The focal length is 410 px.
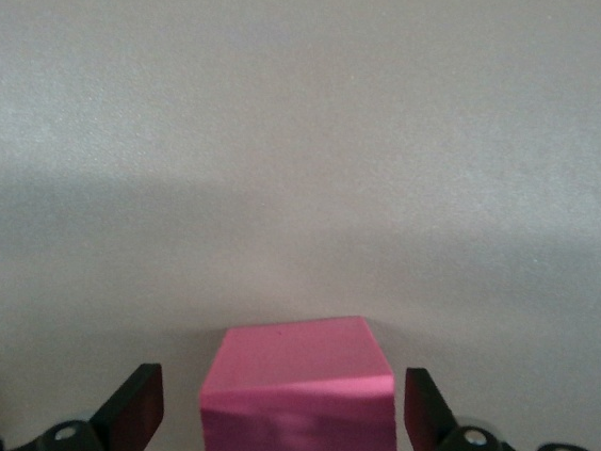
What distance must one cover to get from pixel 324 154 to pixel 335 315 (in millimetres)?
70

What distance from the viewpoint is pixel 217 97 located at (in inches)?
6.84

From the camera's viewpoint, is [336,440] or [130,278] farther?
[130,278]

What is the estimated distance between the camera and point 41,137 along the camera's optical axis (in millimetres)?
176

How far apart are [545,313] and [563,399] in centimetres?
4.1

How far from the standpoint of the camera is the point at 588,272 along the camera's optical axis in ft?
0.581

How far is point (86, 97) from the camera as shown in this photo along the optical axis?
0.174 m

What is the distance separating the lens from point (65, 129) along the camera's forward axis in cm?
17.5

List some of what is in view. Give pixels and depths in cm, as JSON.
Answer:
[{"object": "pink cube", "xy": [298, 404], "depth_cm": 12.3}]

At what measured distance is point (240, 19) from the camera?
0.171 metres

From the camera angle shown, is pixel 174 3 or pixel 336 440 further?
pixel 174 3

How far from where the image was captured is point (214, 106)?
17.4 centimetres

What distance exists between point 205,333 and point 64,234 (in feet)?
0.242

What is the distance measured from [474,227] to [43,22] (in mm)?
200

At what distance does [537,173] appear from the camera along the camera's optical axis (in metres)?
0.175

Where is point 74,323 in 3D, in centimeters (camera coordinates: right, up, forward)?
(-9.9, -4.3, 18.1)

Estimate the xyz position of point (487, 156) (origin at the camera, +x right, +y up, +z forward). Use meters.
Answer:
(0.080, 0.030, 0.174)

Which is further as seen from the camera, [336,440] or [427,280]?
[427,280]
